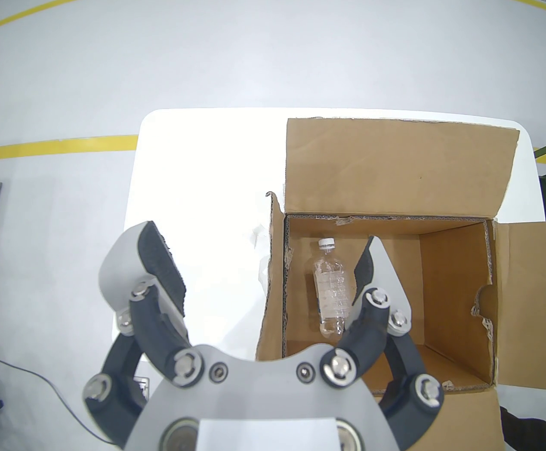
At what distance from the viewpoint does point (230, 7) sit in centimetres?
126.9

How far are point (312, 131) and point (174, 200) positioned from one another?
351 millimetres

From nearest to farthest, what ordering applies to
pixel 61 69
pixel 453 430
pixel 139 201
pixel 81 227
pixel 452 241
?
pixel 453 430, pixel 452 241, pixel 139 201, pixel 81 227, pixel 61 69

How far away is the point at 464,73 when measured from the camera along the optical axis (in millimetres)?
1191

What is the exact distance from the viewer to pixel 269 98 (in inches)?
45.91

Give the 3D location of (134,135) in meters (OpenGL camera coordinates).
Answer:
(-0.813, 0.528, -1.140)

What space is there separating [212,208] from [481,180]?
1.506 ft

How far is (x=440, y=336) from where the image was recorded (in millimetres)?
362

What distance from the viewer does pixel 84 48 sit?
4.094 ft

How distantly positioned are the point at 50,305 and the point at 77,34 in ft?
6.164

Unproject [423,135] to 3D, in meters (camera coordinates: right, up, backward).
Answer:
(0.185, 0.111, -0.250)

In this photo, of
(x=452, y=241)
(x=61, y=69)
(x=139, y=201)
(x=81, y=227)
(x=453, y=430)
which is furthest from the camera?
(x=61, y=69)

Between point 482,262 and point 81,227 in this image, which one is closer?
point 482,262

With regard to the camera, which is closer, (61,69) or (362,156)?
(362,156)

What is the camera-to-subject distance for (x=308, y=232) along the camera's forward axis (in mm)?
430

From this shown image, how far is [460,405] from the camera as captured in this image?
24.4cm

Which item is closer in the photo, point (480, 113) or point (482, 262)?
point (482, 262)

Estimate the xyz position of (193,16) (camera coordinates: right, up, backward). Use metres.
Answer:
(-0.530, 1.402, -1.264)

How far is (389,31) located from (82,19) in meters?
2.210

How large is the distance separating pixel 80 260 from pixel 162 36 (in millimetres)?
1488

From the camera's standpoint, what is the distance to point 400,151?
0.843ft

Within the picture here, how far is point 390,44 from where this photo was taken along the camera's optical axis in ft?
3.999

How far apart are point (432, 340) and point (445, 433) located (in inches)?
6.98
